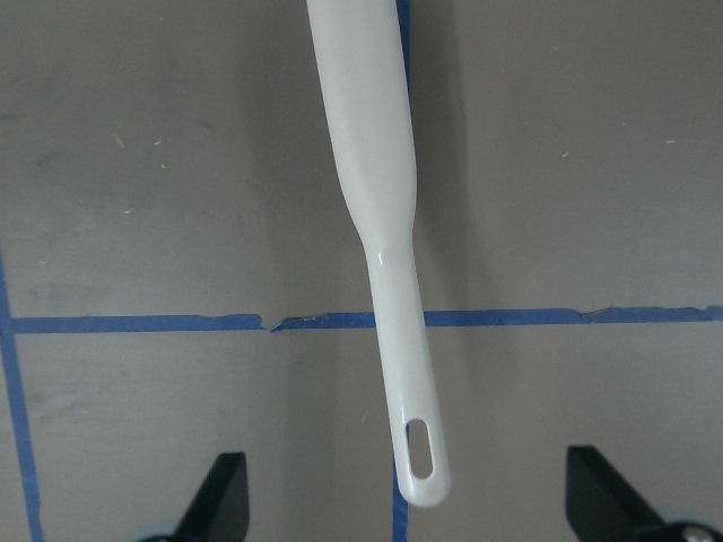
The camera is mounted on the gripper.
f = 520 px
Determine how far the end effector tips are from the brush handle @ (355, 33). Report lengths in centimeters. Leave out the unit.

23.2

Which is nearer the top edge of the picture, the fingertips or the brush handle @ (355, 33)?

the brush handle @ (355, 33)

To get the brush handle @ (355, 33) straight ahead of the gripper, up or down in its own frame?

up

